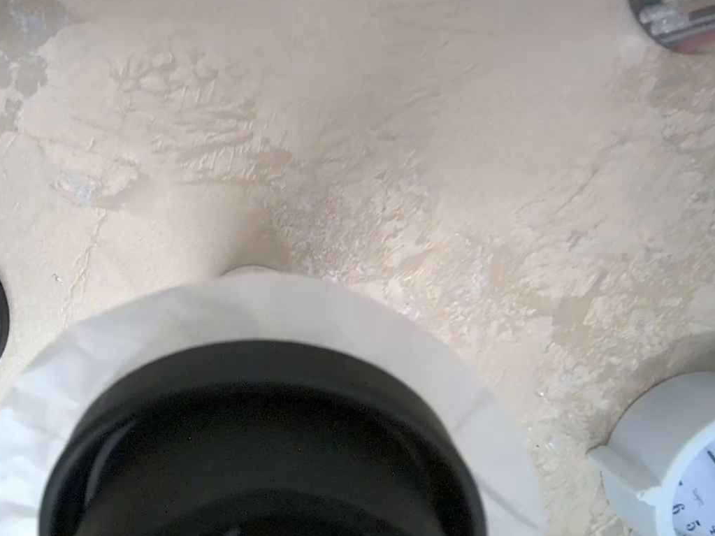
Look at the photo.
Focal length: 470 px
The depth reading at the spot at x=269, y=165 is 253 millimetres.
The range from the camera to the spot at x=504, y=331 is 295 millimetres.
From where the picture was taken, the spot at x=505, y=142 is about 280 millimetres away.
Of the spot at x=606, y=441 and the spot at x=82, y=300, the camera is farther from the spot at x=606, y=441.
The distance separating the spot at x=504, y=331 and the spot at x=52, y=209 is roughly 263 millimetres.
